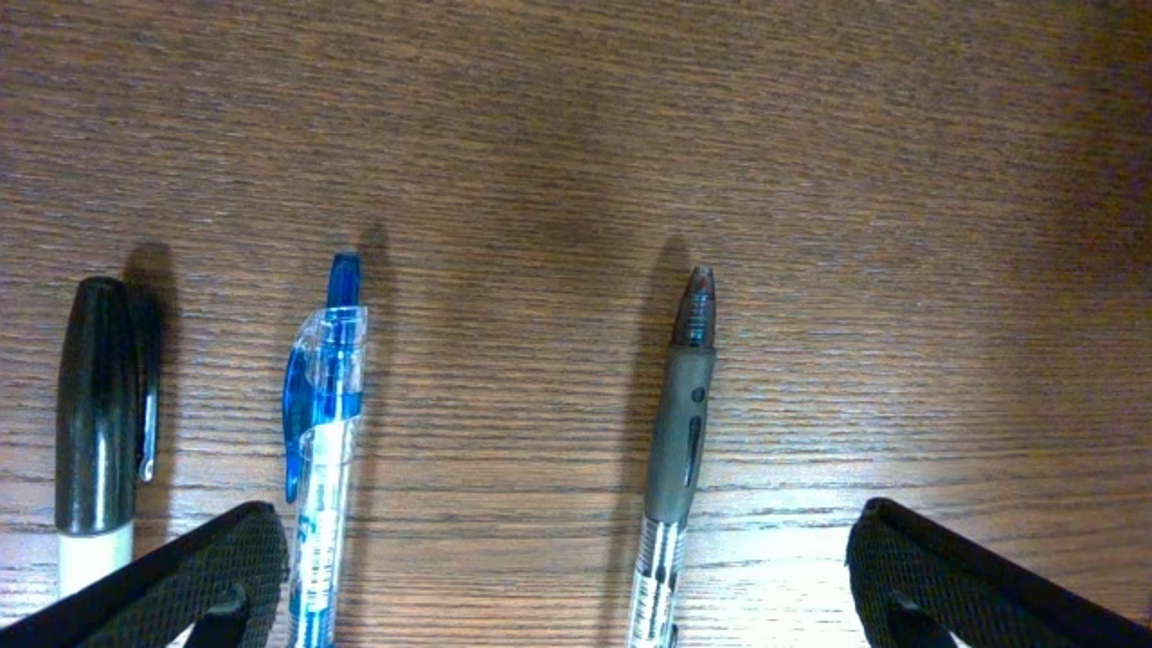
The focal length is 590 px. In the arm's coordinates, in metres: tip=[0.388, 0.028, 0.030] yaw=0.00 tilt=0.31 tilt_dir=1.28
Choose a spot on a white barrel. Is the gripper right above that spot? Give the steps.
White barrel: pixel (96, 558)
Going straight down, the gripper lands at: (556, 444)
Gap right in the picture ≈ -0.094 m
Gap up in the picture ≈ -0.018 m
Picture right, in the arm's axes = (cos(yaw), sin(yaw)) = (cos(0.00), sin(0.00)) = (1.000, 0.000)
Picture up, in the arm's axes = (-sin(yaw), cos(yaw)) = (0.000, 1.000)
Move = gap right * picture right + gap up * picture up = -0.094 * (1.000, 0.000) + (-0.018) * (0.000, 1.000) = (-0.094, -0.018) m
Goal = tip + move = (0.388, 0.028) + (-0.094, -0.018) = (0.294, 0.010) m
Length of the move = sqrt((-0.094)^2 + (-0.018)^2) = 0.096 m
Lined up (within 0.02 m)? 0.096 >= 0.02, so no
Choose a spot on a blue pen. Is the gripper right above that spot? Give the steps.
Blue pen: pixel (324, 432)
Going straight down, the gripper lands at: (556, 444)
Gap right in the picture ≈ -0.048 m
Gap up in the picture ≈ 0.007 m
Picture right, in the arm's axes = (cos(yaw), sin(yaw)) = (cos(0.00), sin(0.00)) = (1.000, 0.000)
Picture up, in the arm's axes = (-sin(yaw), cos(yaw)) = (0.000, 1.000)
Move = gap right * picture right + gap up * picture up = -0.048 * (1.000, 0.000) + 0.007 * (0.000, 1.000) = (-0.048, 0.007) m
Goal = tip + move = (0.388, 0.028) + (-0.048, 0.007) = (0.340, 0.035) m
Length of the move = sqrt((-0.048)^2 + 0.007^2) = 0.049 m
Lined up (within 0.02 m)? 0.049 >= 0.02, so no
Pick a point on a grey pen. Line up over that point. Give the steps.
Grey pen: pixel (681, 432)
Going straight down, the gripper lands at: (556, 444)
Gap right in the picture ≈ 0.026 m
Gap up in the picture ≈ 0.006 m
Picture right, in the arm's axes = (cos(yaw), sin(yaw)) = (cos(0.00), sin(0.00)) = (1.000, 0.000)
Picture up, in the arm's axes = (-sin(yaw), cos(yaw)) = (0.000, 1.000)
Move = gap right * picture right + gap up * picture up = 0.026 * (1.000, 0.000) + 0.006 * (0.000, 1.000) = (0.026, 0.006) m
Goal = tip + move = (0.388, 0.028) + (0.026, 0.006) = (0.414, 0.034) m
Length of the move = sqrt(0.026^2 + 0.006^2) = 0.027 m
Lined up to begin with (within 0.02 m)? 0.027 >= 0.02, so no
